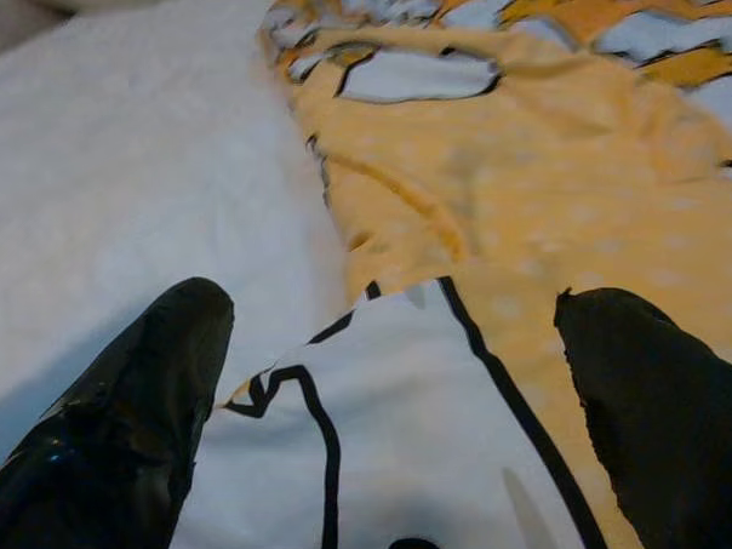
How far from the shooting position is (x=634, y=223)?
0.243m

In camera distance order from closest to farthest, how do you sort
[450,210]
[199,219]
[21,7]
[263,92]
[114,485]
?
[114,485] < [450,210] < [199,219] < [263,92] < [21,7]

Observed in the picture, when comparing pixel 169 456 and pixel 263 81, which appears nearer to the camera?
pixel 169 456

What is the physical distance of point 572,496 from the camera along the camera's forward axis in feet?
0.461

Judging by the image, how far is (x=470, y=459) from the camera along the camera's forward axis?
0.156 meters

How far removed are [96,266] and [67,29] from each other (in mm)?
969

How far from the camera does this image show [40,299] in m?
0.339

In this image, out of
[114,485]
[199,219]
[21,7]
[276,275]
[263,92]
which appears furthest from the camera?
[21,7]

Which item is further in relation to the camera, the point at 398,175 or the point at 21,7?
the point at 21,7

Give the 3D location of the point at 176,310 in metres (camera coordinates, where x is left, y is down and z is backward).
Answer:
(0.034, 0.006, -0.085)

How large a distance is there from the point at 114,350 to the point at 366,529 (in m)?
0.124

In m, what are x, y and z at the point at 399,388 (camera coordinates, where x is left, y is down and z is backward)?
(-0.012, 0.041, -0.176)

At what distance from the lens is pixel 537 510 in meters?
0.144

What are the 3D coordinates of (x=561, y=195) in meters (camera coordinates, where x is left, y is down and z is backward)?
(-0.105, -0.042, -0.263)

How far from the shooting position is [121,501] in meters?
0.061

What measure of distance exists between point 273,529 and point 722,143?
0.293 meters

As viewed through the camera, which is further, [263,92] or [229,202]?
[263,92]

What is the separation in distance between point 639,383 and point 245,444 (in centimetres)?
15.4

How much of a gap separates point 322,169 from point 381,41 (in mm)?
150

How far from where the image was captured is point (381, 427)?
0.172 m

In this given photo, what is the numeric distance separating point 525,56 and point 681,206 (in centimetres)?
16.4

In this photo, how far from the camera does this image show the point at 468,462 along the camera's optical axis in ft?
0.513

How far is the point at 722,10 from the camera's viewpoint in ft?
1.312
